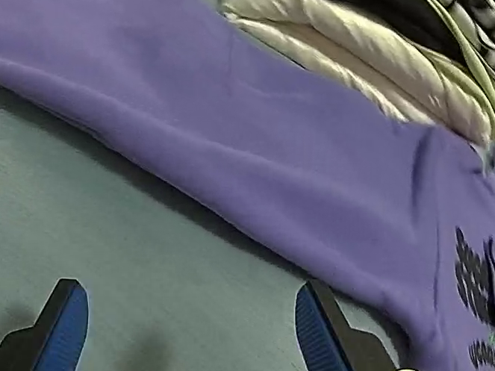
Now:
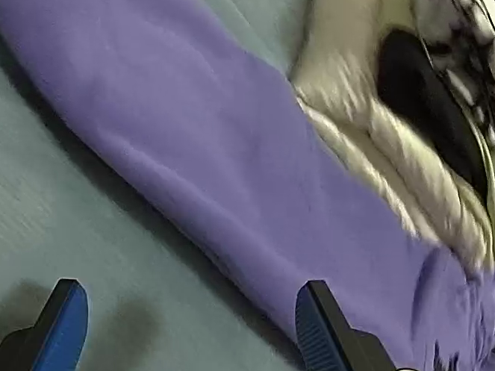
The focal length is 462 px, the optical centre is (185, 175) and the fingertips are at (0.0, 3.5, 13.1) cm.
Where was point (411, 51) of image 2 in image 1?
out of view
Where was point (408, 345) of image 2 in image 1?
[410, 228]
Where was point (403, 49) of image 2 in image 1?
out of view
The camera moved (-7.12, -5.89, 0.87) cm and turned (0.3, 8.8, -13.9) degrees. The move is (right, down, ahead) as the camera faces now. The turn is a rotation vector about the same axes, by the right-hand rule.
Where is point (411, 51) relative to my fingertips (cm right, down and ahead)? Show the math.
In image 1: out of view, so can't triangulate
Depth by eye ≈ 30.0 cm
Right of the camera ≈ 16.5 cm
Down from the camera ≈ -9.1 cm
Offset = (right, down, depth) - fingertips = (16.5, -9.1, 30.0) - (0.0, 3.5, 13.1) = (16.5, -12.6, 16.9) cm
Is that point where the fingertips would close? no
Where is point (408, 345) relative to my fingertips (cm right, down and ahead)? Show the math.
In image 1: (410, 228)
Lens distortion: too large to triangulate
Depth by eye ≈ 29.2 cm
Right of the camera ≈ 16.3 cm
Down from the camera ≈ 12.3 cm
Offset = (right, down, depth) - fingertips = (16.3, 12.3, 29.2) - (0.0, 3.5, 13.1) = (16.3, 8.8, 16.1) cm
Is that point where the fingertips would close? no
